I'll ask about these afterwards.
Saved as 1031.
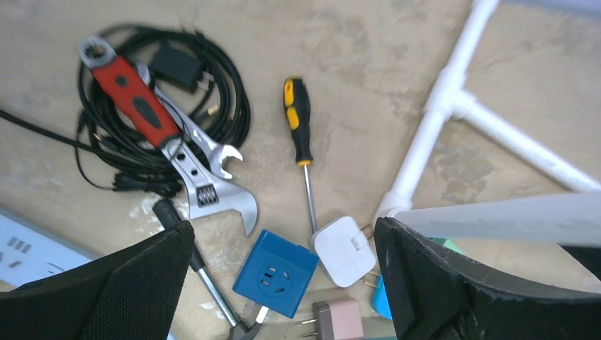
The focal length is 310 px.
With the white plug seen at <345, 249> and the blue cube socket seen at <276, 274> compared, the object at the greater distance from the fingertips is the white plug.
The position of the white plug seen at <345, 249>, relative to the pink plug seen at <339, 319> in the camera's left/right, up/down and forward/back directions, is 9 mm to the right, 63 mm up and 22 mm forward.
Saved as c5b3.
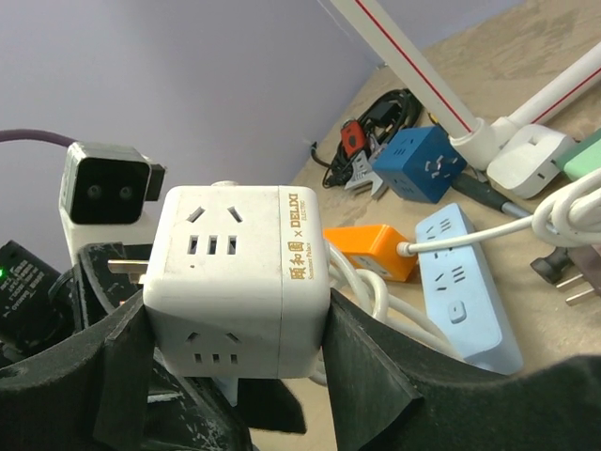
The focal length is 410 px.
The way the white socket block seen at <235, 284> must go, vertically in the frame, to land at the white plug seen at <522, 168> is up.
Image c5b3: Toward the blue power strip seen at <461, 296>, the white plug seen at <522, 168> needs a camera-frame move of 70 mm to the left, 98 mm down and 37 mm back.
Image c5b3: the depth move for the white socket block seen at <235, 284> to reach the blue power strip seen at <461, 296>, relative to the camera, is farther
